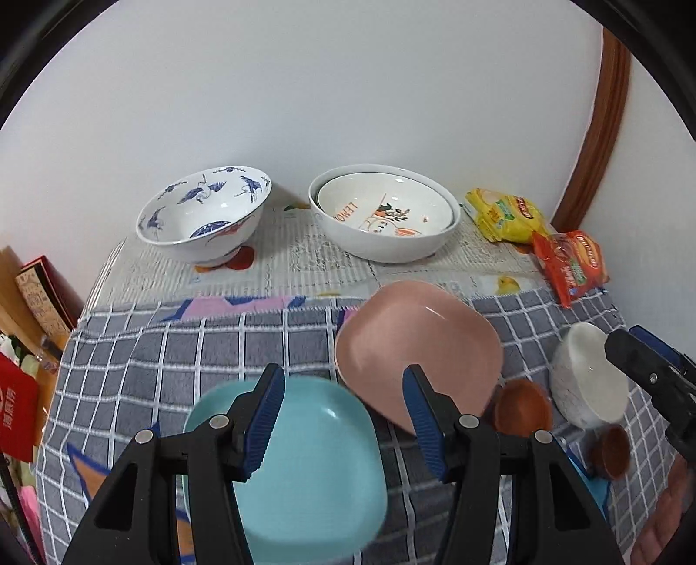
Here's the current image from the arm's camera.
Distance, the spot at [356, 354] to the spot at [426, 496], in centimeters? Just about 13.7 cm.
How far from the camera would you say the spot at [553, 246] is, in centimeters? 30.2 cm or so.
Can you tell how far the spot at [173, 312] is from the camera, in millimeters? Approximately 250 mm.
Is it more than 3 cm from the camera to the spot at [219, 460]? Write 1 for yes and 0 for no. 1
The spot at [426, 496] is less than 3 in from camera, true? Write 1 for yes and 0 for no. 0
